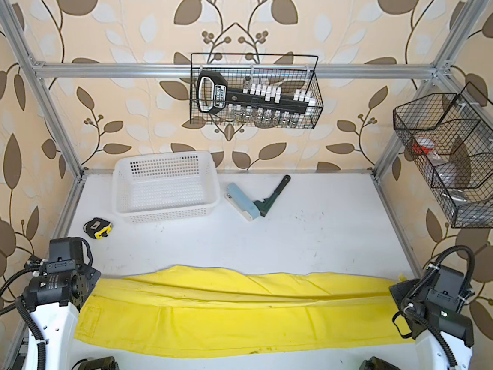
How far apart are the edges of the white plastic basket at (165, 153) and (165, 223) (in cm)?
26.4
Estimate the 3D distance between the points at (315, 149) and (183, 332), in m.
0.80
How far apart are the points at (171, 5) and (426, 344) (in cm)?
92.1
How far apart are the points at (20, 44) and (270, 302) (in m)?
0.96
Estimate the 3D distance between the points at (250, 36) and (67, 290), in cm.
78.8
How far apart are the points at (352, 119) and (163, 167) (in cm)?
68.6
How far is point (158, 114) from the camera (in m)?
1.06
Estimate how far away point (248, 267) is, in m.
0.97
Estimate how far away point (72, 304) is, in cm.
50.7
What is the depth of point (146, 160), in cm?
113.6
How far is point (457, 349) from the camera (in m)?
0.49
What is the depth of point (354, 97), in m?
1.01
